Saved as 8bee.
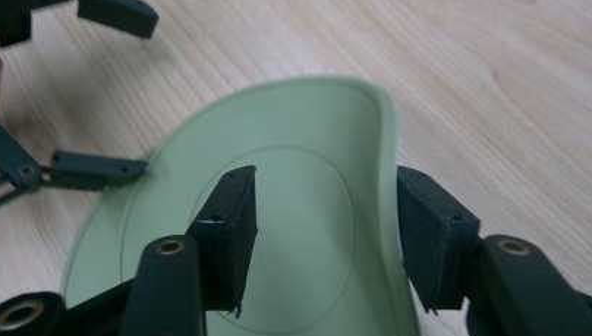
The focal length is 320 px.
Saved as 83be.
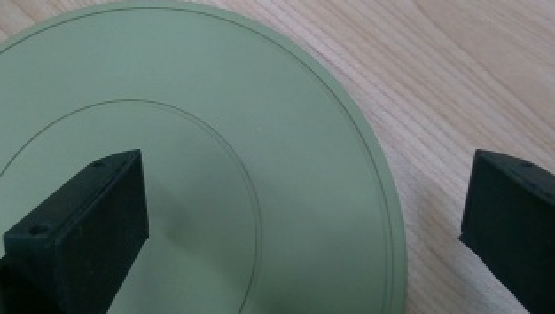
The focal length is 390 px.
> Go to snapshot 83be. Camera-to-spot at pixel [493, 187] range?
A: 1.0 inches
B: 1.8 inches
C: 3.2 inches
C
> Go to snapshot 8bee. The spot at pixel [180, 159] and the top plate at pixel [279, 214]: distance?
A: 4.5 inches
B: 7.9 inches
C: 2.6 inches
C
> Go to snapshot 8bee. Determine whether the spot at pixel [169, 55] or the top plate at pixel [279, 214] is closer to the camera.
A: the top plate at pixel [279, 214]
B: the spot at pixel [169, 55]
A
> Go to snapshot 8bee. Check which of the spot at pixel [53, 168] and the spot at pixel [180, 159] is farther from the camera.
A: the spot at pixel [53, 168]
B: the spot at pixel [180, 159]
B
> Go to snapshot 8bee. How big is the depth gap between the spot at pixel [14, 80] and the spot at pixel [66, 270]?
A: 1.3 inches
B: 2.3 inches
B
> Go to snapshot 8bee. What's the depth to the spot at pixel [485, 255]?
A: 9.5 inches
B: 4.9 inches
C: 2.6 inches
C
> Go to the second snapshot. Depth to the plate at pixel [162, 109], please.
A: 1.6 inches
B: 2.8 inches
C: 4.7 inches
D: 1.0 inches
C
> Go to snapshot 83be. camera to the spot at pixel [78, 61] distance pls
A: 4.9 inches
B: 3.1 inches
A
